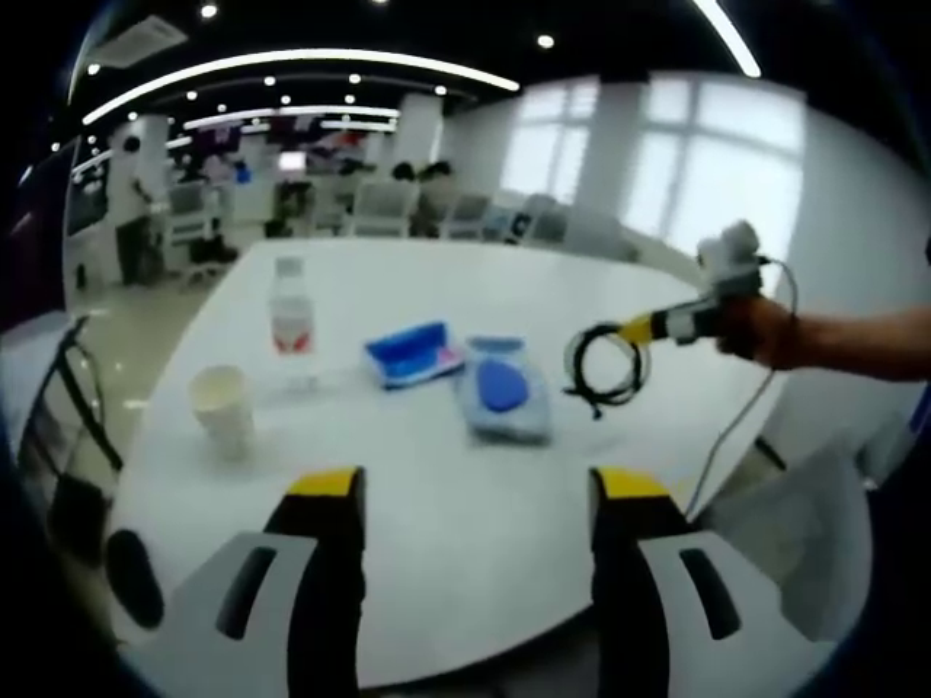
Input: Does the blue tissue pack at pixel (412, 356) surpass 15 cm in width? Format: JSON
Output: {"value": false}
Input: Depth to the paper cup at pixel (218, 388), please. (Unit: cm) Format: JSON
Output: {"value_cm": 22.7}
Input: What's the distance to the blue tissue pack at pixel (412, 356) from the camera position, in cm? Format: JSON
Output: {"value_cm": 44.2}
